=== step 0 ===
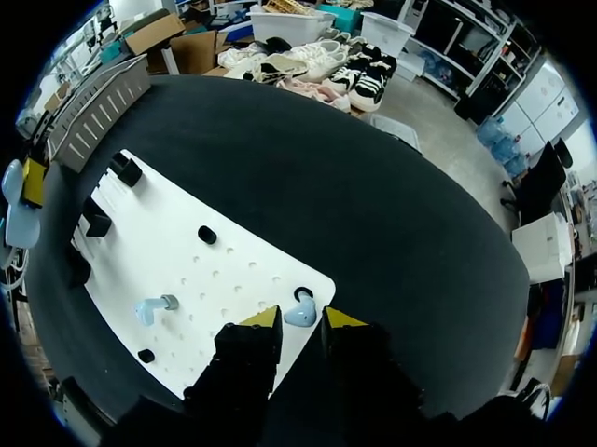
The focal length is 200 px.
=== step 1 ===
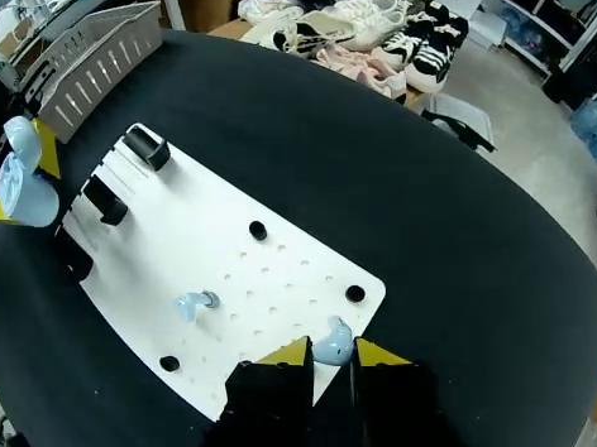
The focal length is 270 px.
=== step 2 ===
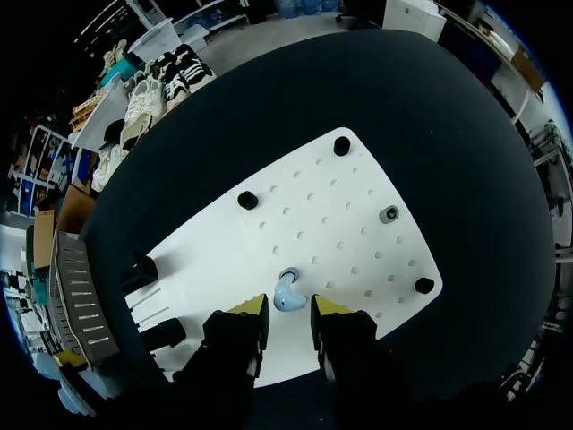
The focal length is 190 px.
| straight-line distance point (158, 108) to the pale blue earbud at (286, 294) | 30.8 inches |
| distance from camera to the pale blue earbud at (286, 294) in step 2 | 3.7 inches |
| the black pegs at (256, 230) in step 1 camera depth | 7.3 inches |
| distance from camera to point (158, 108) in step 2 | 18.7 inches |
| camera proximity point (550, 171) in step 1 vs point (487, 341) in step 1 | point (487, 341) in step 1 |
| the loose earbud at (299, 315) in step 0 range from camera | 3.7 inches |
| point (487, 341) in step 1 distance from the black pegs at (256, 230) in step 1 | 8.2 inches |
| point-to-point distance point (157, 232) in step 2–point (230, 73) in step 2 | 8.6 inches |
